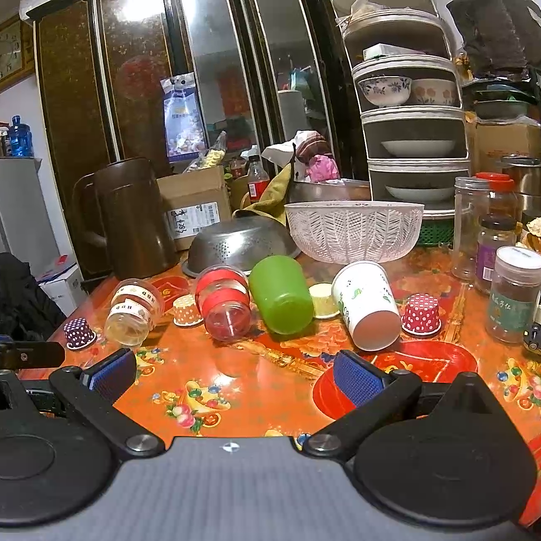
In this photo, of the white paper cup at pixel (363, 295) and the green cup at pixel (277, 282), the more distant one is the green cup.
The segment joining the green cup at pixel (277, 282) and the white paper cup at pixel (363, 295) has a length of 0.097 metres.
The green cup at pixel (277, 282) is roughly 0.059 metres across.
